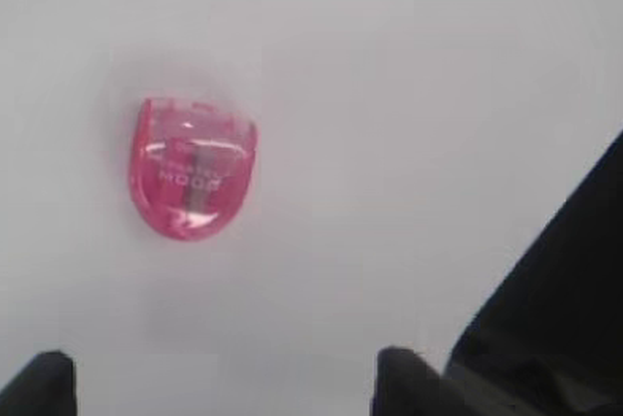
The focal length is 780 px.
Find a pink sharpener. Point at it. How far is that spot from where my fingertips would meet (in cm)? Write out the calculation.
Where the fingertips would meet: at (225, 406), depth ≈ 12.0 cm
Pink sharpener: at (191, 164), depth ≈ 22.5 cm
Forward = object depth − fingertip depth = 22.5 − 12.0 = 10.5 cm
Right of the fingertips ≈ -0.8 cm
Down from the fingertips ≈ -4.2 cm
Straight-line distance = √(forward² + right² + down²) = √(10.5² + (-0.8)² + (-4.2)²) = 11.3 cm
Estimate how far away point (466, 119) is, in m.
0.248
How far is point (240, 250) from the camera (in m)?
0.246
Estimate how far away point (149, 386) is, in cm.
24.8
